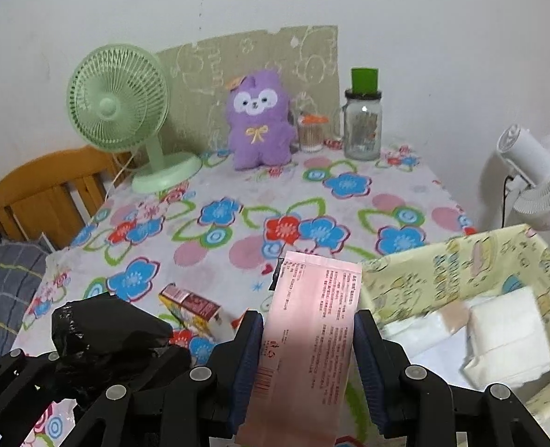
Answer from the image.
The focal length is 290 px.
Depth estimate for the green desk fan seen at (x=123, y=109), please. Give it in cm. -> 42.5 centimetres.
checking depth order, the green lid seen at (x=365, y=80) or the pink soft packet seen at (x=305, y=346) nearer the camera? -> The pink soft packet.
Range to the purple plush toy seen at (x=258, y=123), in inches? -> 21.4 inches.
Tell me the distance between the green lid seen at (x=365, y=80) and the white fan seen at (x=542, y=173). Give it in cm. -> 48.4 centimetres.
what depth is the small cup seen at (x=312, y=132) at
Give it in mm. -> 587 millimetres.
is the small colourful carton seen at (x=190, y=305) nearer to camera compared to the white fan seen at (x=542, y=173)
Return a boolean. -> True
